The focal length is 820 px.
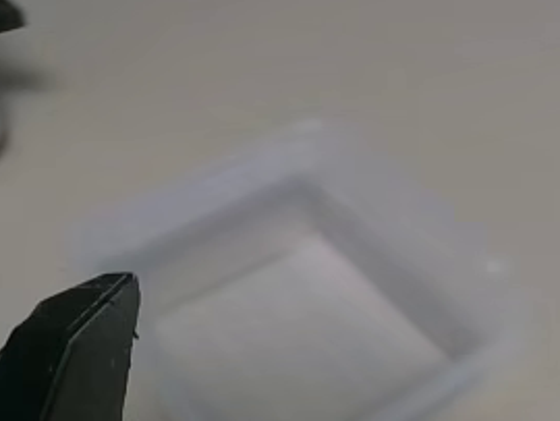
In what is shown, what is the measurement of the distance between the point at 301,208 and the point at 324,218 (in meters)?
0.011

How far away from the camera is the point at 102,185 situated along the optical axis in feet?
1.130

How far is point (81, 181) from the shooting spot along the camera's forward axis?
13.72 inches

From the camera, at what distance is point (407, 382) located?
0.253m

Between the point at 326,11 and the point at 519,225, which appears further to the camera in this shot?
the point at 326,11

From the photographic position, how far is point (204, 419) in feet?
0.818

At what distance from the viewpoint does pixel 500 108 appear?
355 mm

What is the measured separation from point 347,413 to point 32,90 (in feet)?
0.822

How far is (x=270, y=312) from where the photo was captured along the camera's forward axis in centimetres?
28.3

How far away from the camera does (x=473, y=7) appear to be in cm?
42.9

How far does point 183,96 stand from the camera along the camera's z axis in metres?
0.391

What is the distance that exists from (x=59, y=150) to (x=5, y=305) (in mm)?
96

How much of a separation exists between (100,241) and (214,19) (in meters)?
0.180

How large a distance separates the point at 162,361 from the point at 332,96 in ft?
0.527

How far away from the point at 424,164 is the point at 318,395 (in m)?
0.117

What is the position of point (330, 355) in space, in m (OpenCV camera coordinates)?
(0.017, 0.048, 0.266)

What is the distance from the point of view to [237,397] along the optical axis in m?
0.256

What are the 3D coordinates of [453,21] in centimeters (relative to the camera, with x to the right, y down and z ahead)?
(8.8, -9.6, 41.9)

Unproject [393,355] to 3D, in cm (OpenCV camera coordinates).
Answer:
(3.7, 4.7, 26.2)
